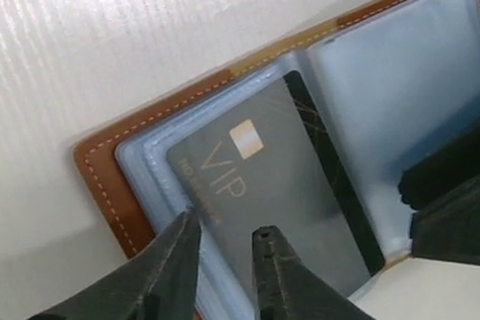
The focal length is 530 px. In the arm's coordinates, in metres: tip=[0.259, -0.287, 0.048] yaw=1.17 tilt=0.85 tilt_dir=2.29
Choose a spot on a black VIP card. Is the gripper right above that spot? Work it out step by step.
Black VIP card: at (263, 165)
Spot straight below the gripper: (203, 224)
Gap right in the image ≈ 0.021 m
Gap up in the image ≈ 0.018 m
Image right, in the arm's axes = (cos(yaw), sin(yaw)) = (cos(1.17), sin(1.17)) = (0.390, 0.921)
Image up, in the arm's axes = (-sin(yaw), cos(yaw)) = (-0.921, 0.390)
Move = gap right · image right + gap up · image up = 0.021 · (0.390, 0.921) + 0.018 · (-0.921, 0.390) = (-0.008, 0.026) m
Goal = tip + move = (0.259, -0.287) + (-0.008, 0.026) = (0.251, -0.261) m
Distance to move = √((-0.008)² + 0.026²) = 0.027 m
Lined up (within 0.02 m)? 0.027 ≥ 0.02, so no
